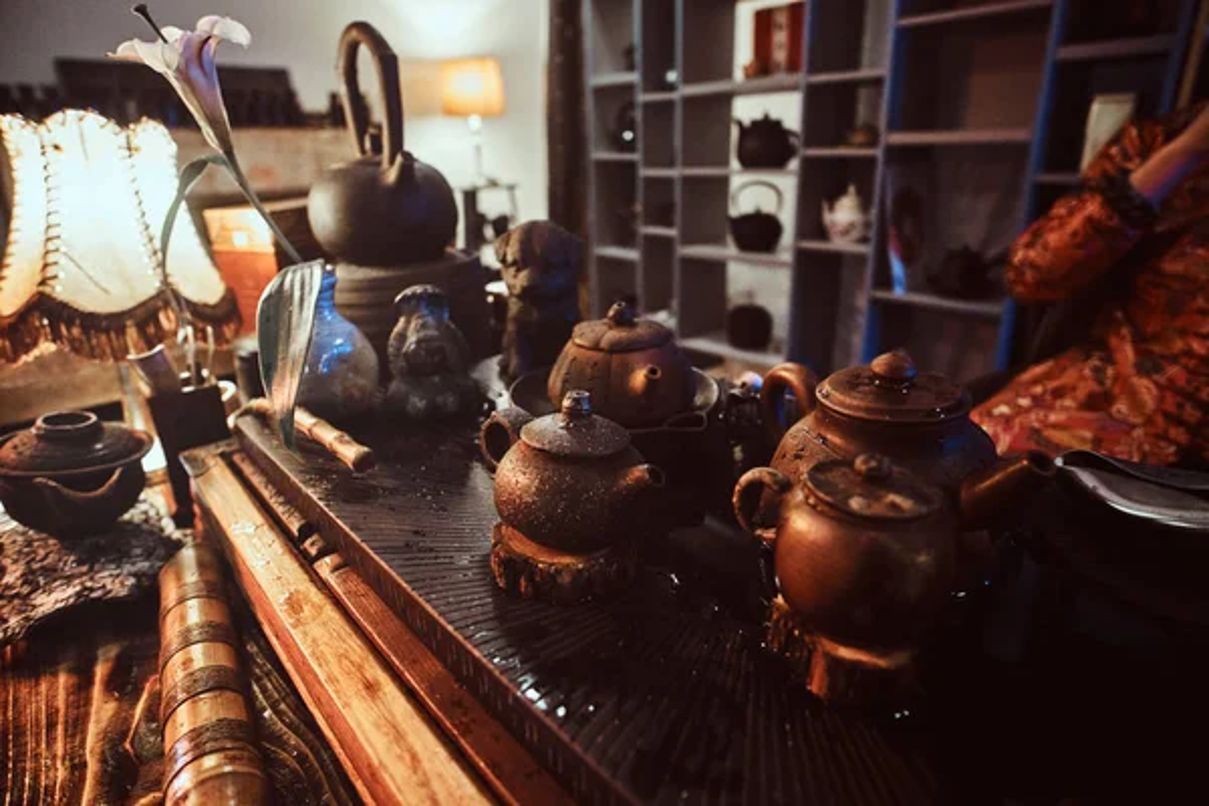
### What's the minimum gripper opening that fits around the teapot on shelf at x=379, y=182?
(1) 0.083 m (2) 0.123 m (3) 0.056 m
(2) 0.123 m

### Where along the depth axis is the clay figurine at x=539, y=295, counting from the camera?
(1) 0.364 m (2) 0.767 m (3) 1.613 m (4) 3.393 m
(2) 0.767 m

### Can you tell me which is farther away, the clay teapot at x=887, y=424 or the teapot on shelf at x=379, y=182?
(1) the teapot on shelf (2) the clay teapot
(1) the teapot on shelf

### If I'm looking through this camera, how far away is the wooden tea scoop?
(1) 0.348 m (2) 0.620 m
(2) 0.620 m

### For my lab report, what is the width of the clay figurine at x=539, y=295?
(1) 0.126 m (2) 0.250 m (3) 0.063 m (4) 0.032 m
(3) 0.063 m

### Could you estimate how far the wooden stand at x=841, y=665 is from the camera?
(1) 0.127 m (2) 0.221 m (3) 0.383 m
(3) 0.383 m

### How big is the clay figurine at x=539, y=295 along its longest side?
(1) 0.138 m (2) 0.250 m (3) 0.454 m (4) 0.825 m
(1) 0.138 m

